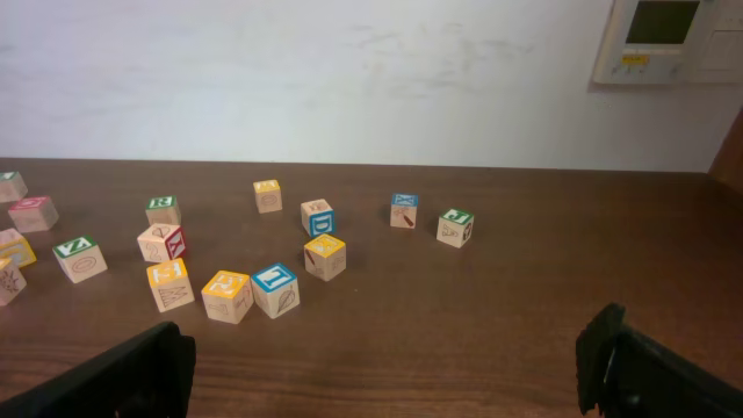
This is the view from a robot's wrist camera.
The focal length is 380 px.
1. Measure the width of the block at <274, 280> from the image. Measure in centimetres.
4.2
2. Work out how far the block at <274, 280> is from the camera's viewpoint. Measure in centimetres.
33.1
